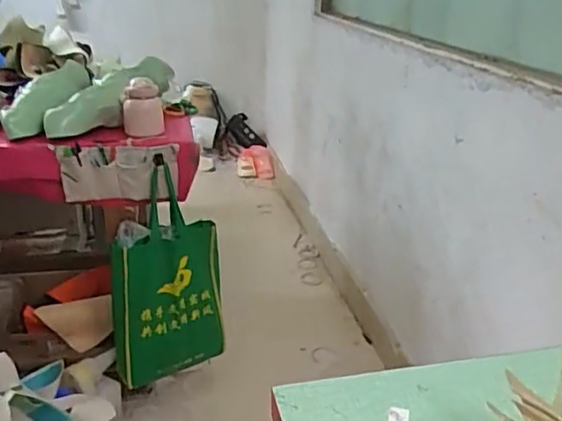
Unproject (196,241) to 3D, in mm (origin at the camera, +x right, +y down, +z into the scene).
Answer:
(-218, 81, 1465)

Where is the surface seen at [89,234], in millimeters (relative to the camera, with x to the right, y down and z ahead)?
(-776, 99, 2301)

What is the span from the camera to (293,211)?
283.1cm

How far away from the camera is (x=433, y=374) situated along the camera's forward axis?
622 mm

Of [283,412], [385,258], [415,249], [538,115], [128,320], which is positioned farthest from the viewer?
[385,258]

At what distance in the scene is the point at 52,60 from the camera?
1801 mm

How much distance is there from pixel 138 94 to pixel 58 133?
8.34 inches

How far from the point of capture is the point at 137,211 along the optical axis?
4.668 ft

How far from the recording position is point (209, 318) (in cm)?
153.2

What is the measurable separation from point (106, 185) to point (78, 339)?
18.47 inches

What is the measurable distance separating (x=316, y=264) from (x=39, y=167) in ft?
4.506

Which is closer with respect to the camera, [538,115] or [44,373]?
[538,115]

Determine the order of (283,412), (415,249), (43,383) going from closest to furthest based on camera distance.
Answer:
(283,412) → (43,383) → (415,249)

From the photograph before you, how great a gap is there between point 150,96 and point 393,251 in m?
0.875

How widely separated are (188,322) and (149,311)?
0.121 metres

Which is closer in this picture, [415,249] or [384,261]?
[415,249]

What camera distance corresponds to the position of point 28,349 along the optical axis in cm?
159.8

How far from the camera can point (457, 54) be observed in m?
1.347

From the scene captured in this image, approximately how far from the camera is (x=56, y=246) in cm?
236.7

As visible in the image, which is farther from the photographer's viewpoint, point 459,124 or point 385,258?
point 385,258

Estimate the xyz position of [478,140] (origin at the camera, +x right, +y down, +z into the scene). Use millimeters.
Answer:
(453, -160, 1303)

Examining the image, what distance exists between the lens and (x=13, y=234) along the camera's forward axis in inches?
93.66

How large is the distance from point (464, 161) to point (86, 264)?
1.313 m
